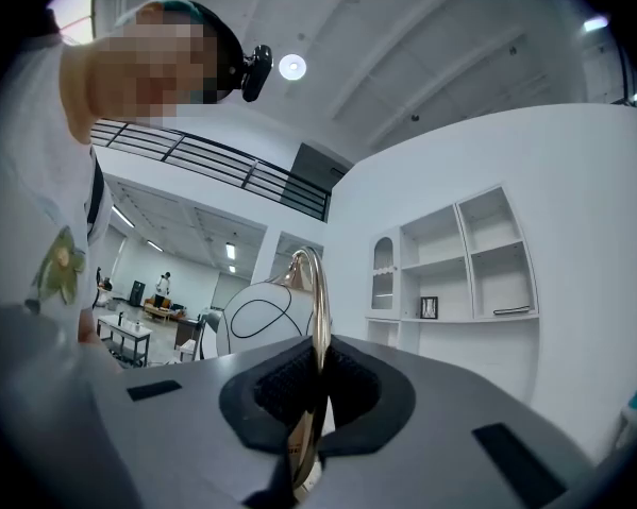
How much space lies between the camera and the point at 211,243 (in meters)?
3.90

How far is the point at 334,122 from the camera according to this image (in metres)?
3.60

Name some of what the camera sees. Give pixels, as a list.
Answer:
- globe [260,315]

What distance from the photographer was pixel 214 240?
12.130 feet

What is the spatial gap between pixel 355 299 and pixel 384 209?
1017 mm

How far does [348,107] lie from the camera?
122.77 inches

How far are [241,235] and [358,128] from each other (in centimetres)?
401.8

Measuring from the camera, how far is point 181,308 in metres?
4.94

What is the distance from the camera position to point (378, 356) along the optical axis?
7.6cm

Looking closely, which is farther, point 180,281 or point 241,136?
point 180,281

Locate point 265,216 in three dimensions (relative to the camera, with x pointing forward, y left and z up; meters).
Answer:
(2.377, 0.815, 0.586)

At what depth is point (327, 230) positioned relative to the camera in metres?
2.82

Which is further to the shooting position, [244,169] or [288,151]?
[288,151]

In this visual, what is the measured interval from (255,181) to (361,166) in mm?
1828

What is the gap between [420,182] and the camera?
49.67 inches

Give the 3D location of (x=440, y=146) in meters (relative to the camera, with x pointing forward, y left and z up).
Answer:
(1.105, -1.130, 1.024)

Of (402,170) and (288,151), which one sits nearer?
(402,170)

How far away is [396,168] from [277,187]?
2.10 metres
